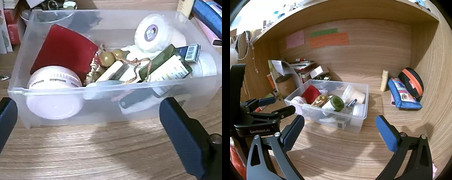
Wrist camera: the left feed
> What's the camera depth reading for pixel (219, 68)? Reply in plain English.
From the viewpoint of this photo, pixel (219, 68) is 8.7 inches away.
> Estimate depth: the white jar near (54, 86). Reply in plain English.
The z-distance from the camera to the white jar near (54, 86) is 6.7 inches.
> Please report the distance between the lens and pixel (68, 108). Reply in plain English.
The distance between the camera and pixel (68, 108) comes out to 7.6 inches.
